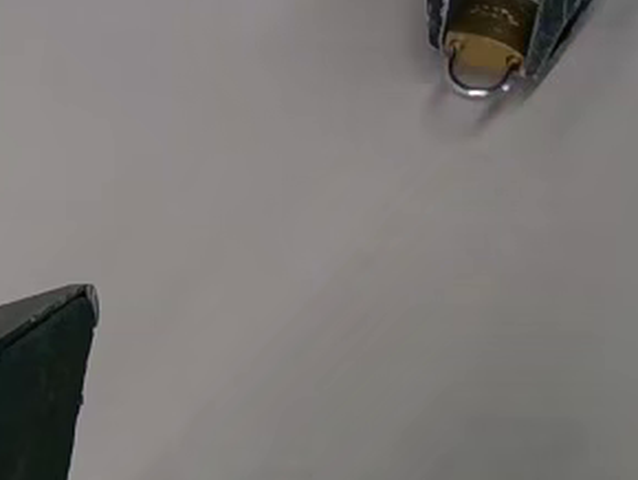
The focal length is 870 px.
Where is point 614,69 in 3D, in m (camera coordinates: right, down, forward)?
(0.080, -0.046, 0.237)

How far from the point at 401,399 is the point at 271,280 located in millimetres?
43

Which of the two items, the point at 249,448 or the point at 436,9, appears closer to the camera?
the point at 249,448

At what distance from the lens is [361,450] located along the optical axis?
0.183 metres

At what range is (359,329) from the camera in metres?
0.199

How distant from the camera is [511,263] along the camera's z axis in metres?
0.205

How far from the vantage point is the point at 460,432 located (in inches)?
7.16

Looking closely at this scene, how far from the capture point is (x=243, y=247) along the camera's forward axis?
0.704 feet

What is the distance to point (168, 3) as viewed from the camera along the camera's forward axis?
26.9 cm

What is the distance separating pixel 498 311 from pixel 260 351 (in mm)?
55

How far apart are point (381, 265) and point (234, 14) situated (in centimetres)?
10.0

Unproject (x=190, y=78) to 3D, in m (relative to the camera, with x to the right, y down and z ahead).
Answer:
(-0.037, -0.046, 0.249)

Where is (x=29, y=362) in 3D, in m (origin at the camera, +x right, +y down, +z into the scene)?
(-0.027, 0.011, 0.080)

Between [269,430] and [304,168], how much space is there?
7.2 cm

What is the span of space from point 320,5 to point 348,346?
11.5cm

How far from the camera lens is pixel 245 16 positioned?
262 mm

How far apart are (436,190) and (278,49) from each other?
6.8cm

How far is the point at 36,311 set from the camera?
0.281ft

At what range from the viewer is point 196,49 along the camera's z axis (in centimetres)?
25.6
